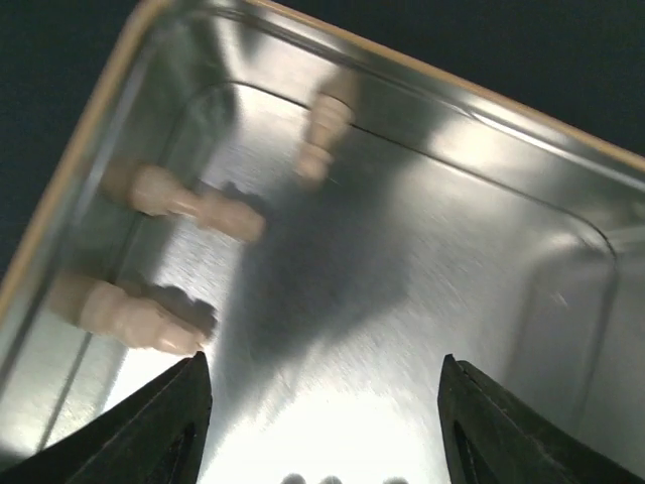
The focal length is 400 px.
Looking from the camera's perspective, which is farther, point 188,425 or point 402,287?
point 402,287

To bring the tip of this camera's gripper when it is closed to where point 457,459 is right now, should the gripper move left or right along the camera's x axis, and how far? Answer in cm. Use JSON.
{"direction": "right", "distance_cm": 2.7}

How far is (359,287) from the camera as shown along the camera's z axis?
0.15 m

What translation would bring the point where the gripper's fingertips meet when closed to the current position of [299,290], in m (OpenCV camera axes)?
(-0.010, -0.016, 0.054)

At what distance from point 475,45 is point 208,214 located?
0.13m

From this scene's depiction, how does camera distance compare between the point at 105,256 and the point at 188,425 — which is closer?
the point at 188,425

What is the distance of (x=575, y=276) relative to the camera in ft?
0.52

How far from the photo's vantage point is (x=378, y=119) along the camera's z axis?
14.5 centimetres

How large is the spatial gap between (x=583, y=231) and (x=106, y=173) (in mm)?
175

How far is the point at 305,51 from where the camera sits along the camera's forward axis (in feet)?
0.40

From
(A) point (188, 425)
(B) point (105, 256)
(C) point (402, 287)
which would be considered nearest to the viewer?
(A) point (188, 425)

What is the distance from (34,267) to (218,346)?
0.212 feet

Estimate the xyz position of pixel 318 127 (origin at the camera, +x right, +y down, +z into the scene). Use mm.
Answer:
(-2, -41, 139)

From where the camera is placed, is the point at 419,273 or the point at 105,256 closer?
the point at 105,256

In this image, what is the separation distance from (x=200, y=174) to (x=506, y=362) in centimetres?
13.8

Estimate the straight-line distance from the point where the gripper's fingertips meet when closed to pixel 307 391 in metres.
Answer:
0.06

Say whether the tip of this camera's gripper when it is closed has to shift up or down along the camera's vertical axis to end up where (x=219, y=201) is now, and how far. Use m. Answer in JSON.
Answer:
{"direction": "up", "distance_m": 0.048}

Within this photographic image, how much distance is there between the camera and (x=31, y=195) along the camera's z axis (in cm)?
14.3

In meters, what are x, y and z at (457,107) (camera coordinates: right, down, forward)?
(0.042, -0.043, 0.123)

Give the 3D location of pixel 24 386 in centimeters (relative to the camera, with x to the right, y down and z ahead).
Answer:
(-9.0, 4.3, 11.7)

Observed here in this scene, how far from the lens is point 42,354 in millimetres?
120

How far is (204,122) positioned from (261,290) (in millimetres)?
66

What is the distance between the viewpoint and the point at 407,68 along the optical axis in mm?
115

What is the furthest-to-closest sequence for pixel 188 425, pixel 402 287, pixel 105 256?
pixel 402 287, pixel 105 256, pixel 188 425

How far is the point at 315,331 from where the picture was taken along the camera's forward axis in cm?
14.9

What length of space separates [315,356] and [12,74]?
15.6cm

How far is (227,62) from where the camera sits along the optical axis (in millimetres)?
133
